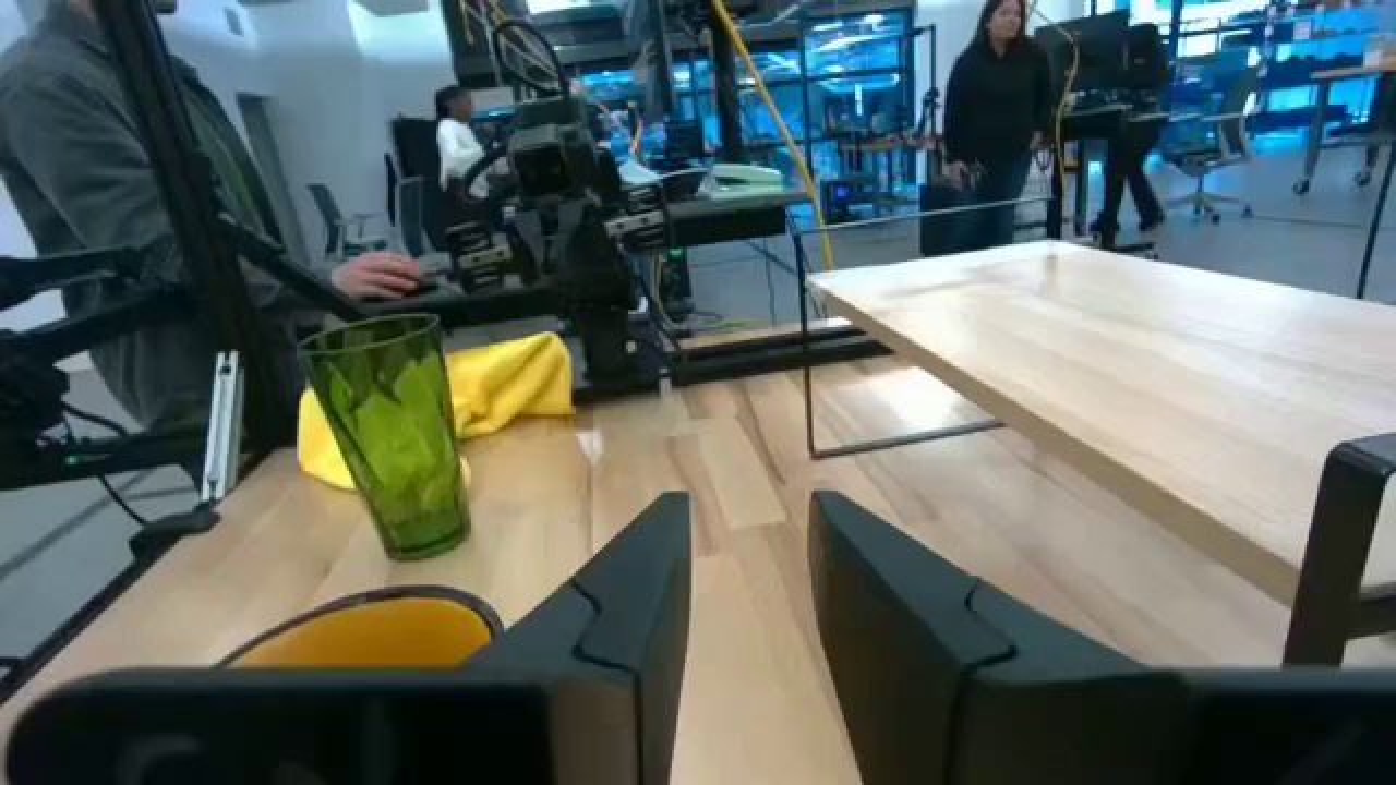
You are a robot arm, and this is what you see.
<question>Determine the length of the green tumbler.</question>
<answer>Around 0.167 m</answer>
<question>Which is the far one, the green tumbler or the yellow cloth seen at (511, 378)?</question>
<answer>The yellow cloth</answer>
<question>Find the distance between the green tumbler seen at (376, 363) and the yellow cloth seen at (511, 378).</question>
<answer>Around 0.264 m</answer>
